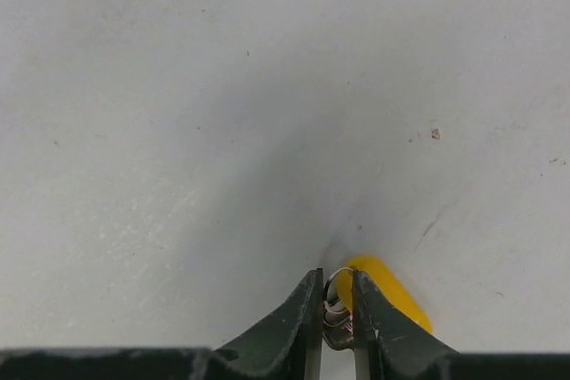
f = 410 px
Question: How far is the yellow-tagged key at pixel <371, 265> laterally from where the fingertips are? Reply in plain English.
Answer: Roughly 0.5 in right for the yellow-tagged key at pixel <371, 265>.

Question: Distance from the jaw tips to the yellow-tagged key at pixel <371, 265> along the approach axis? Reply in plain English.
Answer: About 0.4 in along the axis.

